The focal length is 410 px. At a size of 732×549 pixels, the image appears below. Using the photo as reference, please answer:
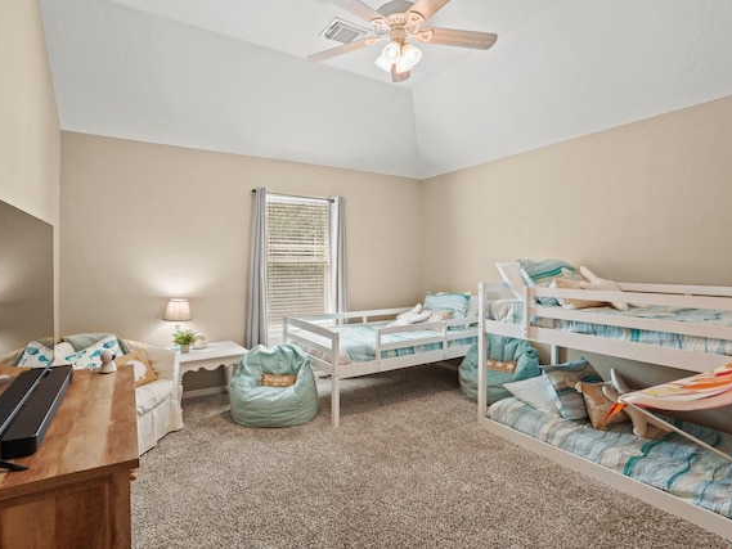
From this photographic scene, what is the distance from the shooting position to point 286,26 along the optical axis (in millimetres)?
2974

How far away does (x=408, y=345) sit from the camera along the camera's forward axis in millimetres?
3587

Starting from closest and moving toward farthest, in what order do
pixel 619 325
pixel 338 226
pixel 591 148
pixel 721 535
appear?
1. pixel 721 535
2. pixel 619 325
3. pixel 591 148
4. pixel 338 226

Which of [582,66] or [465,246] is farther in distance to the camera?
[465,246]

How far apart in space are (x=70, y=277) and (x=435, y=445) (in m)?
3.23

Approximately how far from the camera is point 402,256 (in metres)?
5.22

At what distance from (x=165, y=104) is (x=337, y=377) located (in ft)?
8.93

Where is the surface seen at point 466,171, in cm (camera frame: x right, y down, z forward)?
(115, -118, 471)

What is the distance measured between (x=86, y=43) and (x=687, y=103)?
436 centimetres

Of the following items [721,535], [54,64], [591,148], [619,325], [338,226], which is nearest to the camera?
[721,535]

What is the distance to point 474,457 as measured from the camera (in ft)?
8.89

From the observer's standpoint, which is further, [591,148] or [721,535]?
[591,148]

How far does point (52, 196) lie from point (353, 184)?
115 inches

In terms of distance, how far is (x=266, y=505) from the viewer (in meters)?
2.13

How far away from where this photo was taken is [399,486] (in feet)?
7.65

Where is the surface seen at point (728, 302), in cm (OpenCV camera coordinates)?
(183, 14, 210)

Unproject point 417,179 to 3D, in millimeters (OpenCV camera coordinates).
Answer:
(666, -1243, 5332)

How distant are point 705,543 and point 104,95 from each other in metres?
4.71

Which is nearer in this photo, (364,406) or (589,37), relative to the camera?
(589,37)

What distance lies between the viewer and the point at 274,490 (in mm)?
2268

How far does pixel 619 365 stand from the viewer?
3.42m

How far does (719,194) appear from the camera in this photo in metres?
2.90

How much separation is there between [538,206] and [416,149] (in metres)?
1.61
